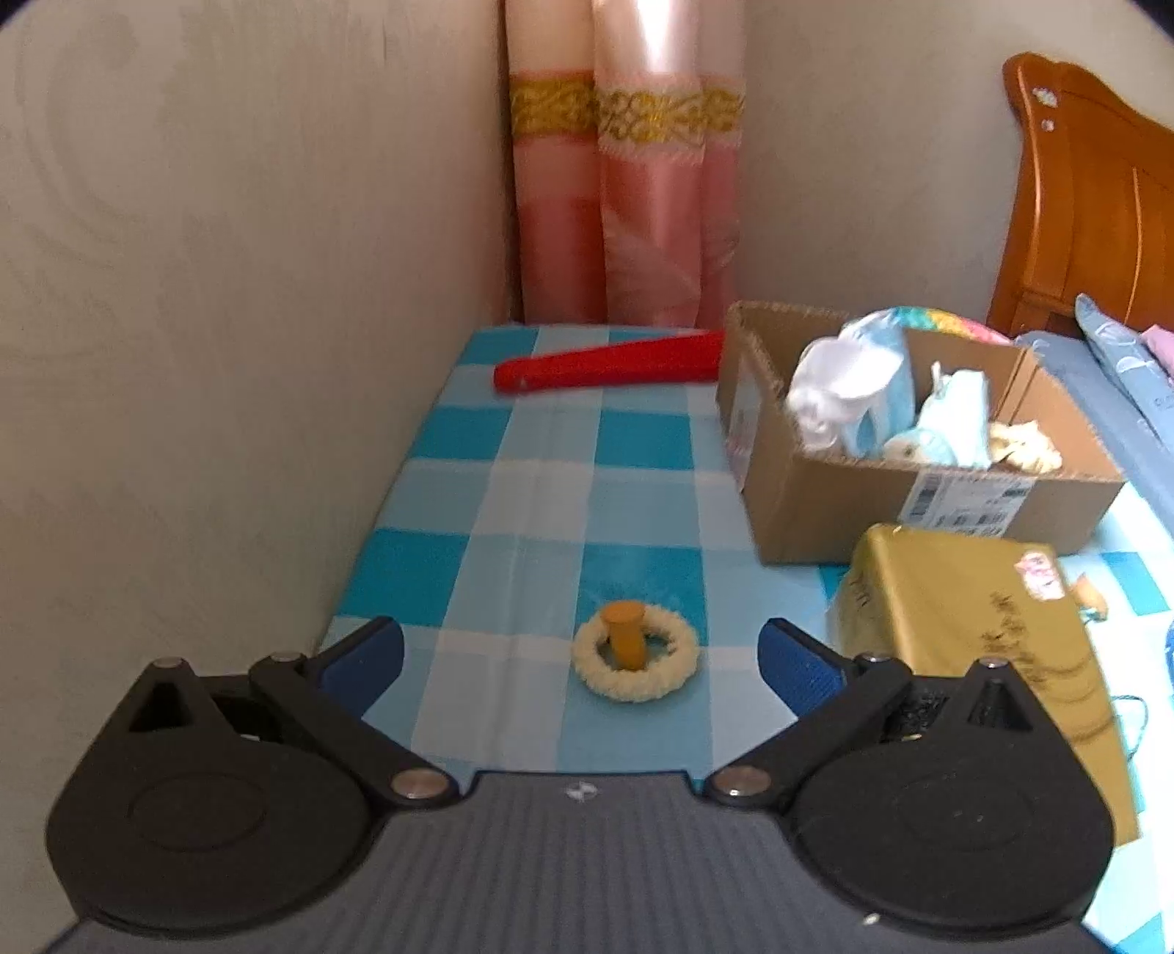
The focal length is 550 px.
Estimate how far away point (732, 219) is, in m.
0.53
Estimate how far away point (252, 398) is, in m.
0.17
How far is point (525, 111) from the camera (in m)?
0.43
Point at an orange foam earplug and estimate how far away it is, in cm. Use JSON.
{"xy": [635, 655], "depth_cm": 19.6}
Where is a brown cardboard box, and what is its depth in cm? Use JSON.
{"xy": [881, 507], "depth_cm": 21.0}
